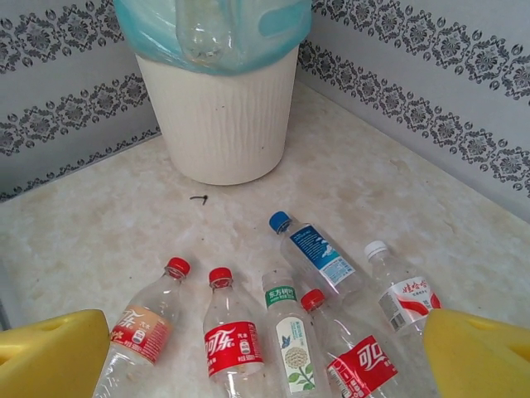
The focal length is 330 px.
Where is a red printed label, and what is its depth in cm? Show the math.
Location: (233, 346)
Edges: (206, 353), (256, 340)
Size in pixels = sqrt((256 - 206)**2 + (353 - 340)**2) = 52 px
True size ~ 5.6 cm
Distance from the camera = focal length * true size / size in pixels = 330 * 5.6 / 52 = 35.5 cm
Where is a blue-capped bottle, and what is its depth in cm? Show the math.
Location: (315, 257)
Edges: (273, 215), (350, 293)
Size in pixels = sqrt((350 - 273)**2 + (293 - 215)**2) = 110 px
True size ~ 15.7 cm
Distance from the camera = focal length * true size / size in pixels = 330 * 15.7 / 110 = 47.1 cm
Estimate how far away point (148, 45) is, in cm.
36.6
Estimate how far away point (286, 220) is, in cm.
48.9
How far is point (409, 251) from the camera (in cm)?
51.0
